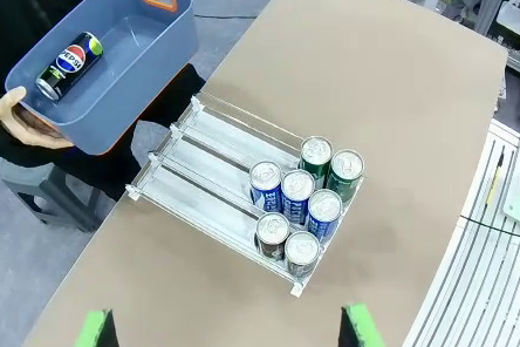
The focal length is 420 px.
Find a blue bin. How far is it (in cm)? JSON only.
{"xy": [142, 21], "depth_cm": 72.1}
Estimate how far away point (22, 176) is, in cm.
143.0
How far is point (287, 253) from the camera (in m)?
0.612
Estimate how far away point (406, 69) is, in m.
0.857
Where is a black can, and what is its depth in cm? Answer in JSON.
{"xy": [82, 52], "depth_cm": 63.7}
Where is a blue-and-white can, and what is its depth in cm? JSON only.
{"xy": [325, 204], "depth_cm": 61.7}
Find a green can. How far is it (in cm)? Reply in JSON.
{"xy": [348, 165], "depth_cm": 63.7}
